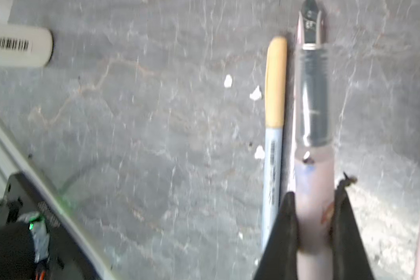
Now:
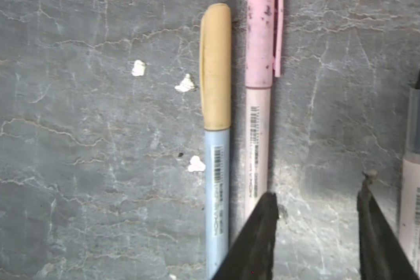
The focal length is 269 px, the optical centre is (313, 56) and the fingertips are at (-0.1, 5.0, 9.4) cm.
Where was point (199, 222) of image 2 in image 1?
[259, 196]
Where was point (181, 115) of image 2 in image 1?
[252, 115]
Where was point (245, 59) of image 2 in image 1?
[294, 78]
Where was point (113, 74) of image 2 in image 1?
[213, 84]
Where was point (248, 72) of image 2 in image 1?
[295, 88]
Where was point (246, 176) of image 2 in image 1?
[291, 166]
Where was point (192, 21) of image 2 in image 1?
[262, 49]
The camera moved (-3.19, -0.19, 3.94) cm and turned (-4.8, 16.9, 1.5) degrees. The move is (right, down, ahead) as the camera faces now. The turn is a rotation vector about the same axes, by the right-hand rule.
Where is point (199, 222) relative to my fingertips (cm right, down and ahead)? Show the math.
Same point in image 1: (259, 196)
Lens distortion: small
With the camera's turn undone = (259, 196) rotated by (4.8, -16.9, -1.5) degrees = (177, 184)
Disparity in y = 184 - 222 = -38 px
Pixels from centre = 184 - 56 = 128 px
Depth = (focal length × move down - pixels from centre × move ahead) / disparity = (269 × (-0.19) - 128 × 3.94) / (-38) = (-51.11 - 504.32) / (-38) = -555.43 / (-38) = 14.6 cm
Right of the camera ≈ -6.2 cm
Down from the camera ≈ 8.5 cm
From the fingertips = (right, down, depth) - fingertips = (-6.2, 8.5, 14.6) - (-0.1, 5.0, 9.4) = (-6.1, 3.5, 5.2) cm
Is that point where the fingertips would close? no
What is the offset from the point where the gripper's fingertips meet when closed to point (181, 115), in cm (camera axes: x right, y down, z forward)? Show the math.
Same point in image 1: (252, 115)
Lens distortion: small
With the camera's turn undone = (252, 115) rotated by (4.8, -16.9, -1.5) degrees = (163, 100)
Disparity in x = 163 - 181 = -18 px
Pixels from centre = 163 - 313 = -150 px
Depth = (focal length × move right - pixels from centre × move ahead) / disparity = (269 × (-3.19) - (-150) × 3.94) / (-18) = (-858.11 - (-591)) / (-18) = -267.11 / (-18) = 14.8 cm
Right of the camera ≈ -7.3 cm
Down from the camera ≈ 3.1 cm
From the fingertips = (right, down, depth) - fingertips = (-7.3, 3.1, 14.8) - (-0.1, 5.0, 9.4) = (-7.2, -1.9, 5.4) cm
Is that point where the fingertips would close? no
